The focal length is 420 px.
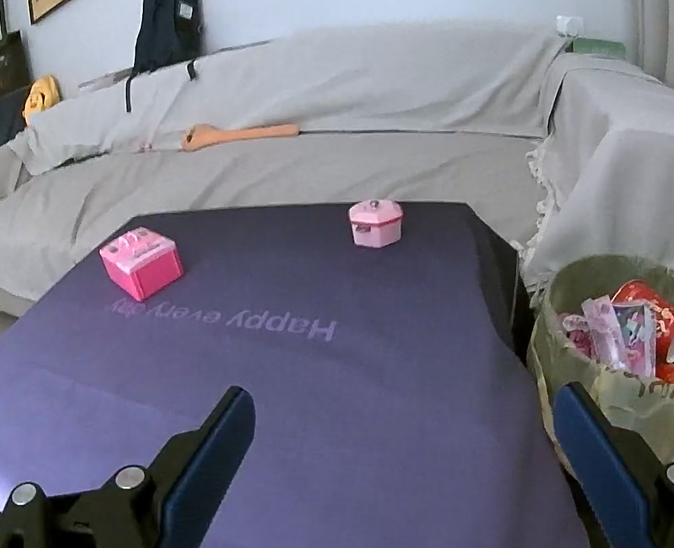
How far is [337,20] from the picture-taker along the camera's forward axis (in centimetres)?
119.2

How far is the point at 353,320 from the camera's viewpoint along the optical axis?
38.2 centimetres

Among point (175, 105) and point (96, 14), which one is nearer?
point (175, 105)

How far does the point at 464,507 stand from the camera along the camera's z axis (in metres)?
0.21

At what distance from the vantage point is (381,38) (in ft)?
3.26

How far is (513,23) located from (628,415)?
1.21 m

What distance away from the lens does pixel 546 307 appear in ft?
1.16

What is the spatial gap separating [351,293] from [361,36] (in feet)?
2.91

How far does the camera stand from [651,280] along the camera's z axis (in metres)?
0.39

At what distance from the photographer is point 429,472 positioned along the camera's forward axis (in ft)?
0.79

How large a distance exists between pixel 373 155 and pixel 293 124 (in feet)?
1.32

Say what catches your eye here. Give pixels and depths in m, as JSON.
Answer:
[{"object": "red paper cup", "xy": [664, 325], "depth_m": 0.309}, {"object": "dark backpack", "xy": [169, 22], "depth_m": 1.215}, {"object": "grey-covered sofa", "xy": [305, 162], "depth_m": 0.888}, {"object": "purple tablecloth", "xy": [305, 393], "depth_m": 0.312}]

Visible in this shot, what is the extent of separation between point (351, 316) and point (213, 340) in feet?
0.44

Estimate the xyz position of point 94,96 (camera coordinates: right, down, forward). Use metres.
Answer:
(-1.018, -0.711, 1.387)

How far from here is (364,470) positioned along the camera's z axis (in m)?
0.25

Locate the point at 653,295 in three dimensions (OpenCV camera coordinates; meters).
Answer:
(0.322, 0.021, 0.339)

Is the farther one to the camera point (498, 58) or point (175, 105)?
point (175, 105)
